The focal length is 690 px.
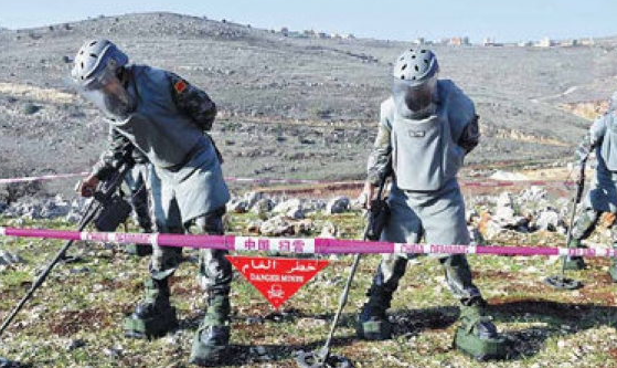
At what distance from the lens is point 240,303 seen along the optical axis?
743 cm

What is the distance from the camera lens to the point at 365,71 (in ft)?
206

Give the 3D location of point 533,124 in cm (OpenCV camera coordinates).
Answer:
(1497, -396, 4621)

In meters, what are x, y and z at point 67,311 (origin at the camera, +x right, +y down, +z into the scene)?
(-2.47, 1.30, 7.10)

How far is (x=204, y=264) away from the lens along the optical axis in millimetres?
5809

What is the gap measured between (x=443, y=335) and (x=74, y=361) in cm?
328

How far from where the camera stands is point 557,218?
1166 centimetres

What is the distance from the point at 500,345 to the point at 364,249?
1.46 m

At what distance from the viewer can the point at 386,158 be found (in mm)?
6127

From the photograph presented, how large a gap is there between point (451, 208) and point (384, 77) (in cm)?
5481

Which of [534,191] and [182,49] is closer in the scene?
[534,191]

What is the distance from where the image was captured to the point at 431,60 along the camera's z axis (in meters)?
5.65

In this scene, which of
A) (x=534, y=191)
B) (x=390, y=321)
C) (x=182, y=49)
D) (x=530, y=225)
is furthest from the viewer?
(x=182, y=49)

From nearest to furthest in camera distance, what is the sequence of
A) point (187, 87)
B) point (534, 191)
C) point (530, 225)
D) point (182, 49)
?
point (187, 87), point (530, 225), point (534, 191), point (182, 49)

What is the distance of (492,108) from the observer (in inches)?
2015

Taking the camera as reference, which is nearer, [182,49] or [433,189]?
[433,189]

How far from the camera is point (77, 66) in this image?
5.30 metres

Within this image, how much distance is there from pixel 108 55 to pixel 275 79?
51398 millimetres

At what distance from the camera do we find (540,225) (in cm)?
1160

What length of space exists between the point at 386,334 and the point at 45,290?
3.95 m

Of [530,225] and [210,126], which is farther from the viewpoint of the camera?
[530,225]

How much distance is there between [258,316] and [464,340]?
2088mm

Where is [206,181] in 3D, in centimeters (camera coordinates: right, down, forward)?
(-84, -2, 571)
